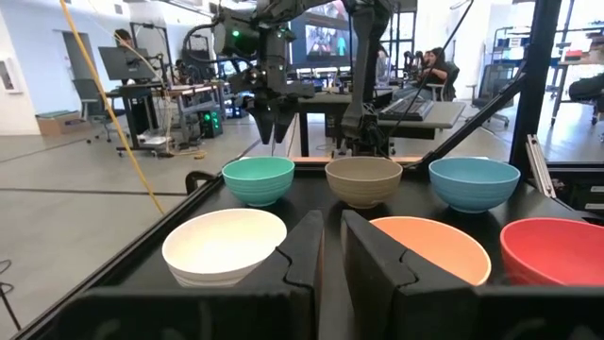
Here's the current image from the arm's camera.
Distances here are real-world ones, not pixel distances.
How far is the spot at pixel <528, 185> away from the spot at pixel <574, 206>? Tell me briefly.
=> Somewhere around 15.3 cm.
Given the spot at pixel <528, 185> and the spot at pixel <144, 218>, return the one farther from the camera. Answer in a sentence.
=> The spot at pixel <144, 218> is further away.
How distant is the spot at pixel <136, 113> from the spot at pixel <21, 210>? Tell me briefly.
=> Roughly 179.7 cm.
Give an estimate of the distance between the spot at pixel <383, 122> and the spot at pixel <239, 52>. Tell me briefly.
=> roughly 65.8 cm
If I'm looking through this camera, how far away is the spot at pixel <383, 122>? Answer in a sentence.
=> It's 105.3 cm away.
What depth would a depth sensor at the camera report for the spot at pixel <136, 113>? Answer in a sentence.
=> The camera is 399.2 cm from the spot at pixel <136, 113>.
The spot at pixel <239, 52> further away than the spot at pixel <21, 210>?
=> no
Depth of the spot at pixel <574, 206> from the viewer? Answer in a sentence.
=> The spot at pixel <574, 206> sits about 68.9 cm away.
